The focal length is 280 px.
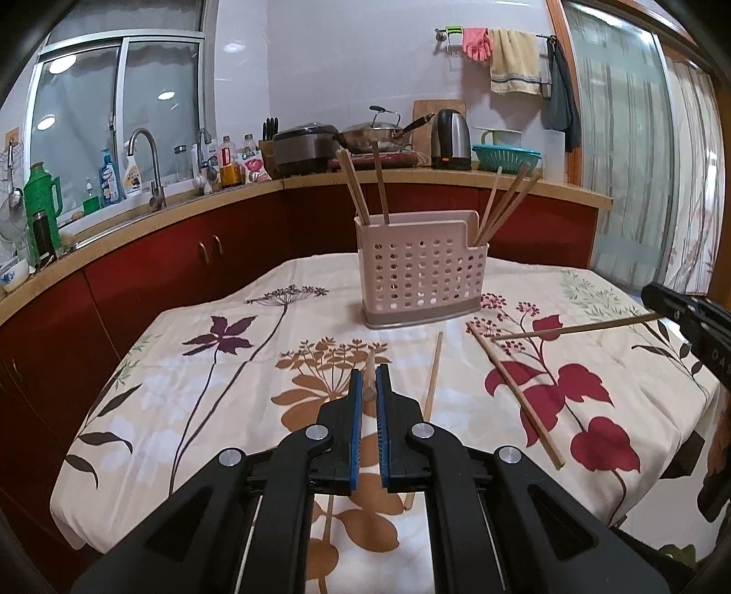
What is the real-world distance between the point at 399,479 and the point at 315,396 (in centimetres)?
23.8

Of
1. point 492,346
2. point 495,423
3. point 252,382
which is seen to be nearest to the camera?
point 495,423

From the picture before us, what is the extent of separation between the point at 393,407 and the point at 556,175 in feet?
3.82

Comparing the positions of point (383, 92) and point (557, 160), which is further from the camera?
point (383, 92)

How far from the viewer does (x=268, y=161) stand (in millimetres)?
1127

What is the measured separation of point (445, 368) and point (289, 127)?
1.70m

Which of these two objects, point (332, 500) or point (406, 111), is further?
point (406, 111)

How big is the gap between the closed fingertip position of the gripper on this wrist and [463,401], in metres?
0.18

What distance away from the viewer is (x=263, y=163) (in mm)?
1136

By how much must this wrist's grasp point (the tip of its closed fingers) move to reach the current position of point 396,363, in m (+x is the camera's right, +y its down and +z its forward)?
(0.035, 0.032, 0.194)

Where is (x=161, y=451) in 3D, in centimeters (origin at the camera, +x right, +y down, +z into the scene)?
(-21.5, 15.1, 20.4)

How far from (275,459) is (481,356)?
0.31 m

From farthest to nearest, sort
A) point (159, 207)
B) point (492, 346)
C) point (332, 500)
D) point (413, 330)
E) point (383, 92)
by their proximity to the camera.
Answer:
point (383, 92) > point (159, 207) > point (413, 330) > point (492, 346) > point (332, 500)

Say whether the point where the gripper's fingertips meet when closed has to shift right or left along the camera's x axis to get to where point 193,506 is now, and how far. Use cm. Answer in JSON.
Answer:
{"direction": "left", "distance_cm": 4.0}

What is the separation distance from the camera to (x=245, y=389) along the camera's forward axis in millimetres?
293

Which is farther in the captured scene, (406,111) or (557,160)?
(406,111)

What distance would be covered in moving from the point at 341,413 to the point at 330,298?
397mm

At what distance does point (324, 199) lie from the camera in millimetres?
942

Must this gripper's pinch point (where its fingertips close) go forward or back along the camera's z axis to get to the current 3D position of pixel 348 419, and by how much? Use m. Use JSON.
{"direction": "back", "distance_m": 0.047}

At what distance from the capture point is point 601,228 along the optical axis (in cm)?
111.8

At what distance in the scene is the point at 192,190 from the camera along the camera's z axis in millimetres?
1100

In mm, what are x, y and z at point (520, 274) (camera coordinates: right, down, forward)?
(323, -68, 527)

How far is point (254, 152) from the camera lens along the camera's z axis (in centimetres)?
112.1

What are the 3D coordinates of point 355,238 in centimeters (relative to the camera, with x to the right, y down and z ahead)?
(-4.3, -23.8, 95.9)

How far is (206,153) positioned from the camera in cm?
104.1

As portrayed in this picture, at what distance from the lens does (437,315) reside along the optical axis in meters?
0.40

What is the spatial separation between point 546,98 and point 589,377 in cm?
122.4
